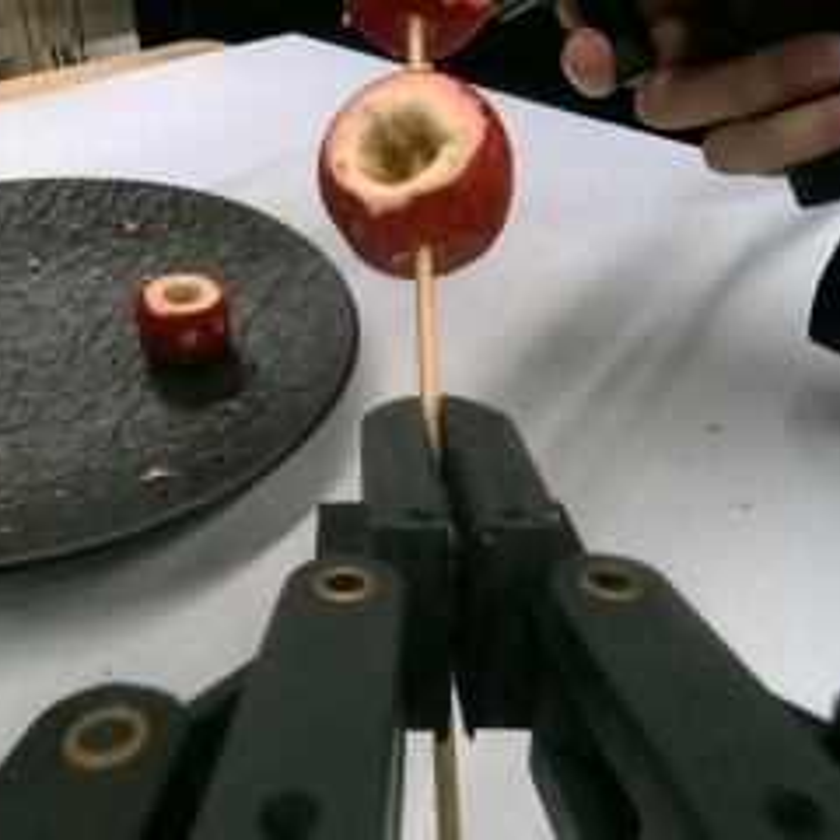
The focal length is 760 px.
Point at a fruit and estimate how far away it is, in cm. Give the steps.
Position in the image: (414, 152)
Opposite edges: (374, 87), (463, 265)
Apparent size = √((463 − 374)² + (265 − 87)²) = 199 px
Real size ≈ 2.8 cm
Depth = focal length × real size ÷ apparent size = 760 × 2.8 ÷ 199 = 10.7 cm
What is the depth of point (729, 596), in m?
0.20
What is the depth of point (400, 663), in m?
0.06
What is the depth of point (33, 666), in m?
0.17
